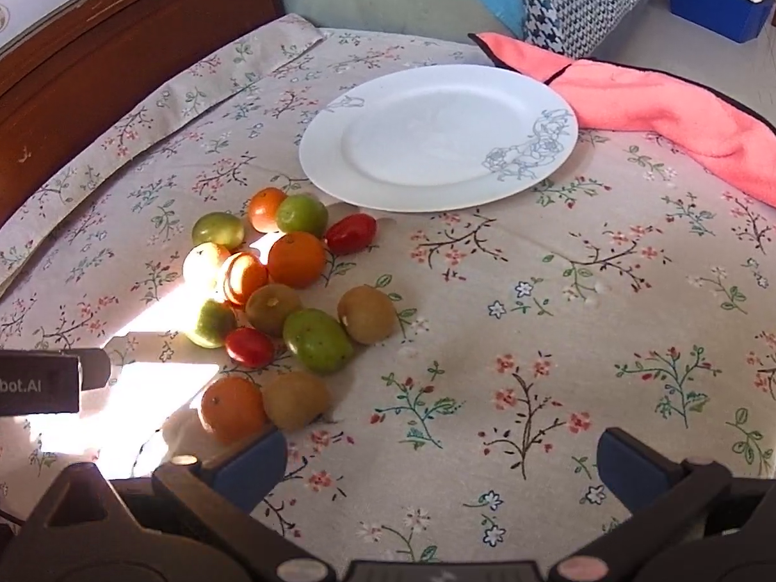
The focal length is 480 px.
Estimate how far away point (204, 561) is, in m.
0.054
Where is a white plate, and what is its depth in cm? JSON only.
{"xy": [435, 138], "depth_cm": 33.6}
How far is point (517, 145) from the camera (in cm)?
32.3
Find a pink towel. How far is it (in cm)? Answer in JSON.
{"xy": [723, 135], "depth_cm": 29.6}
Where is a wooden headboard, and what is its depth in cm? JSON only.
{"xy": [65, 83], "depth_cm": 30.0}
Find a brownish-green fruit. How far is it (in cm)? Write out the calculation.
Position in the image: (314, 335)
Opposite edges: (293, 312), (342, 367)
Apparent span = √((342 − 293)² + (367 − 312)²) = 74 px
Real span ≈ 3.6 cm
Depth = focal length × real span ÷ apparent span = 480 × 3.6 ÷ 74 = 23.4 cm
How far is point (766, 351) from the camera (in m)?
0.222
